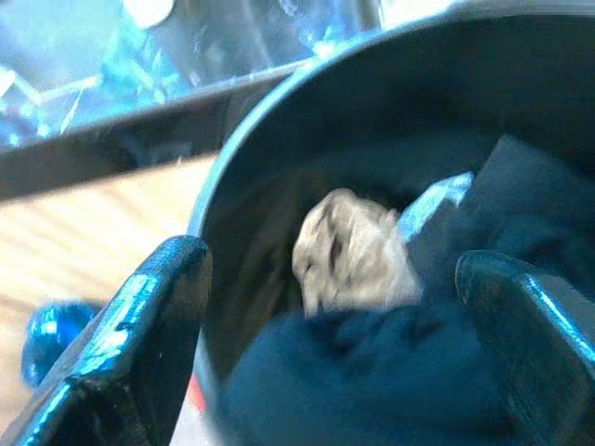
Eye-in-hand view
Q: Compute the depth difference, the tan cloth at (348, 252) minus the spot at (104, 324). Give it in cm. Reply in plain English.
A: The distance from the camera to the tan cloth at (348, 252) minus the distance to the spot at (104, 324) comes out to 22.2 centimetres.
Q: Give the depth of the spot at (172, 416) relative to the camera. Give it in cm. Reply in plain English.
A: Looking through the camera, the spot at (172, 416) is about 7.3 centimetres away.
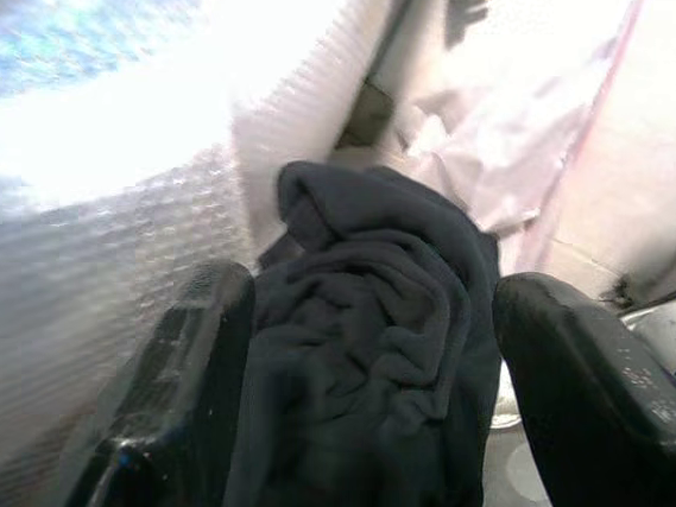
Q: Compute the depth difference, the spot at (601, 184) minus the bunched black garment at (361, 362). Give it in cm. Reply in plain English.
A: The distance from the camera to the spot at (601, 184) minus the distance to the bunched black garment at (361, 362) comes out to 27.8 centimetres.
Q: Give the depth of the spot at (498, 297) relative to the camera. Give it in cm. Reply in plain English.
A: Looking through the camera, the spot at (498, 297) is about 10.5 centimetres away.
